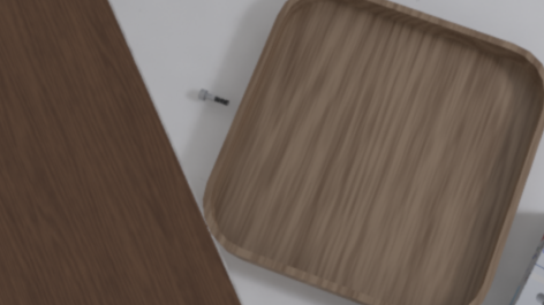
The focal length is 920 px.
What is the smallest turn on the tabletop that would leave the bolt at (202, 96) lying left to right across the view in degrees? 20 deg
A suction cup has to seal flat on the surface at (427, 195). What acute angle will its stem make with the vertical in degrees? 0 deg
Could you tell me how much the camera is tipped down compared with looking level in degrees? 74 deg
